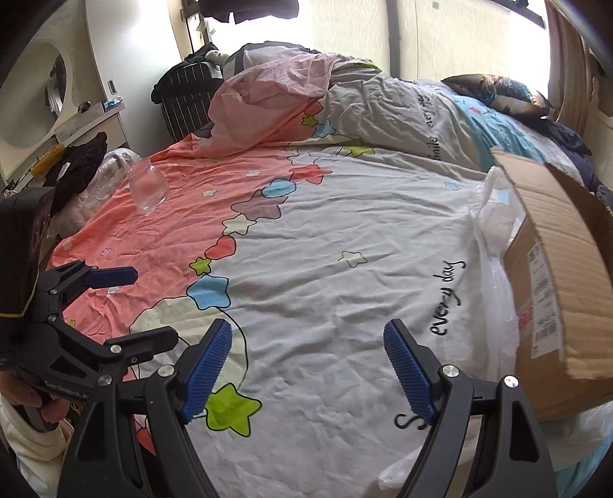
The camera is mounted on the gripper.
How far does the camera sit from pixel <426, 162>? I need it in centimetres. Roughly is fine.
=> 41
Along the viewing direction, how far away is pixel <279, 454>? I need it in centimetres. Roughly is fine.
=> 15
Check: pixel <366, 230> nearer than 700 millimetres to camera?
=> yes
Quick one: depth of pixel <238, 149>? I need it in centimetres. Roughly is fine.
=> 52
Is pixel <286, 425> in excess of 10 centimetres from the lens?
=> yes
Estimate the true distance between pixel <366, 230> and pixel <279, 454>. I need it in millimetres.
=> 285
